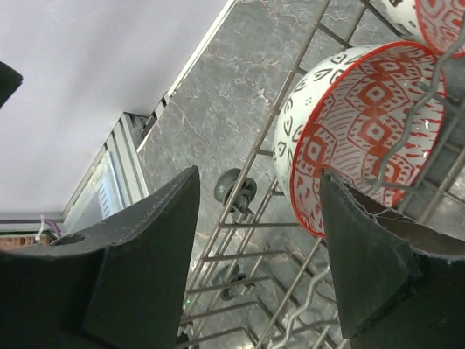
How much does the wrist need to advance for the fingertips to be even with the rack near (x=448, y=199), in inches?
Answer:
1.1 in
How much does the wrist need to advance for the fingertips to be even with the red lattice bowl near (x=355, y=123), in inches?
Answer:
2.2 in
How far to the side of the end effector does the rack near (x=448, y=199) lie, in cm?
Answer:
12.4 cm right
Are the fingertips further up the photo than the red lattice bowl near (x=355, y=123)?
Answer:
no
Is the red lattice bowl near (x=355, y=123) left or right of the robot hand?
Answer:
right
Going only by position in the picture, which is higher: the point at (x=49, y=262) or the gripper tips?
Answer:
the gripper tips
